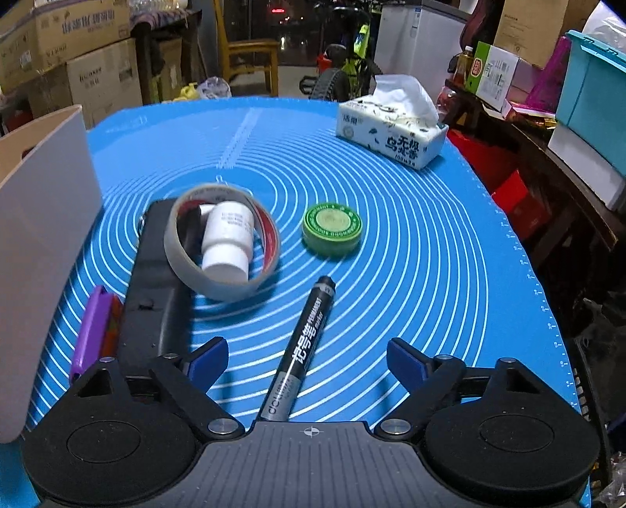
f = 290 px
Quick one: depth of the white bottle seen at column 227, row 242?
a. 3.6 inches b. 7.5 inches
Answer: b
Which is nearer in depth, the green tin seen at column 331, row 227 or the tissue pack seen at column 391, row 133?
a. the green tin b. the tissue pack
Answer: a
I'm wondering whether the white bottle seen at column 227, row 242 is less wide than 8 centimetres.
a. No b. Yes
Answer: b
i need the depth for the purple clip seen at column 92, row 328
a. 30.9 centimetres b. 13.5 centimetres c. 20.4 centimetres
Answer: b
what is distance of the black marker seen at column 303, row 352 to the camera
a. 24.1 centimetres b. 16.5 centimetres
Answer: b
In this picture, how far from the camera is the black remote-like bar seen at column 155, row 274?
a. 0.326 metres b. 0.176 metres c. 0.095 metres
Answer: b
